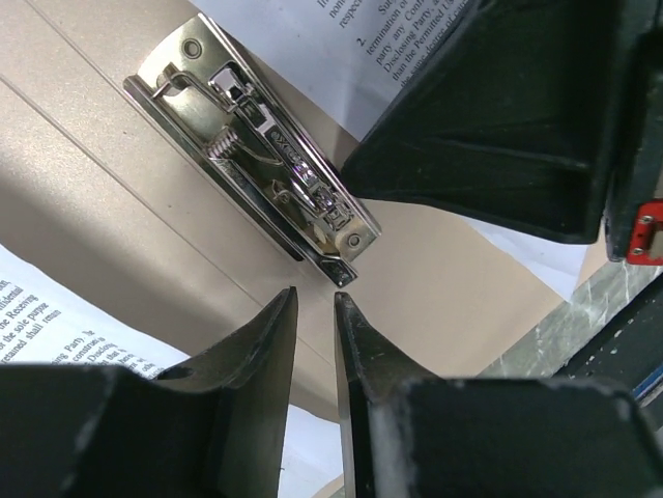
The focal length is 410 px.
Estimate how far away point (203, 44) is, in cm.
12.2
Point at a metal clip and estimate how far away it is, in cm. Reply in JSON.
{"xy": [197, 85], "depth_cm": 12.6}
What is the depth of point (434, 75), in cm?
9.9
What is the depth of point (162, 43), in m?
0.119
